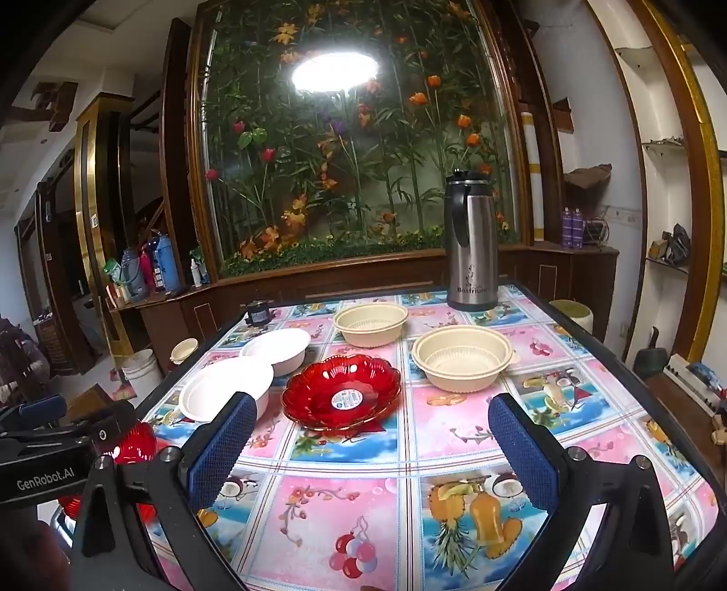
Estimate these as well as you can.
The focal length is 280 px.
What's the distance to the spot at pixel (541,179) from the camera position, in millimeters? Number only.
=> 1294
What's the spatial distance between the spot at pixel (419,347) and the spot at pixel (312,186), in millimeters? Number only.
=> 1206
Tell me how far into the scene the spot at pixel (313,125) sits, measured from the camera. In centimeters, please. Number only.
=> 118.6
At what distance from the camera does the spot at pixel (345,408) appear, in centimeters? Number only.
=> 35.7
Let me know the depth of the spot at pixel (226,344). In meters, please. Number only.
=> 0.597
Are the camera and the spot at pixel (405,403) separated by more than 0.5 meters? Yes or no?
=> no
